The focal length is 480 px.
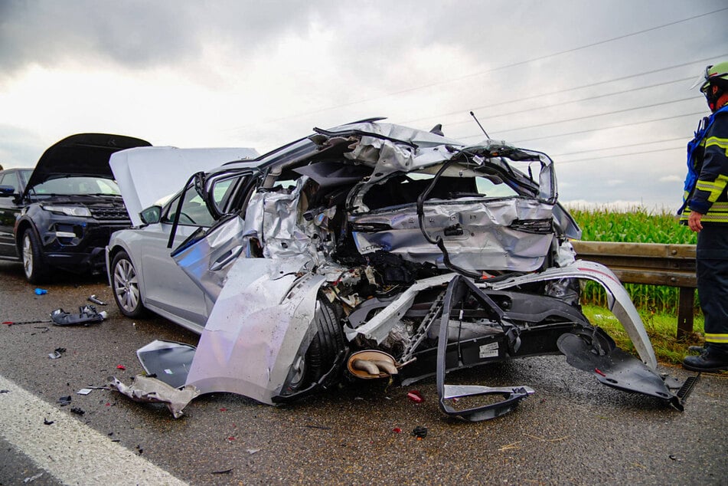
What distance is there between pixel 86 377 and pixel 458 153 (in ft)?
10.0

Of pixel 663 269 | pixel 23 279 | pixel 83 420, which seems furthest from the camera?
pixel 23 279

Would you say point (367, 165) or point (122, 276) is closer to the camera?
point (367, 165)

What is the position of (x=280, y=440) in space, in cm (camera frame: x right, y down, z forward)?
(-44, 104, 254)

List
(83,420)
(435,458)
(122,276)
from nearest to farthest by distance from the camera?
(435,458)
(83,420)
(122,276)

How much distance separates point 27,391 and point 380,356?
2395 millimetres

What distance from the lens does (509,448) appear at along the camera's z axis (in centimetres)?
241

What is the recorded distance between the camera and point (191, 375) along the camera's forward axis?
3.00 meters

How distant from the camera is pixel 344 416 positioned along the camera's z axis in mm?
2816

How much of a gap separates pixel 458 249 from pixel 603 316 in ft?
8.29

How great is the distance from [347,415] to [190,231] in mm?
2323

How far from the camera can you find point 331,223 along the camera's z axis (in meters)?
3.63

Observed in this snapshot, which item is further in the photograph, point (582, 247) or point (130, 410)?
point (582, 247)

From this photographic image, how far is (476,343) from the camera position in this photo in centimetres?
300

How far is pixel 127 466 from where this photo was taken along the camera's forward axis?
7.53ft

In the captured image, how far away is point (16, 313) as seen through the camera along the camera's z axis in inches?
212

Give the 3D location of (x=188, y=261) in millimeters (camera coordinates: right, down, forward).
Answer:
(-1338, 137, 3670)

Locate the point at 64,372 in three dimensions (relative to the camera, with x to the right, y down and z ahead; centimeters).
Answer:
(-223, 96, 358)

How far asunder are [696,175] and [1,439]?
4.98 meters

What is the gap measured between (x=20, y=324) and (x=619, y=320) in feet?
17.9

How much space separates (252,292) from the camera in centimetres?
299

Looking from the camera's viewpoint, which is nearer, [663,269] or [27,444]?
[27,444]

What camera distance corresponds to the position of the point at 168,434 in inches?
104
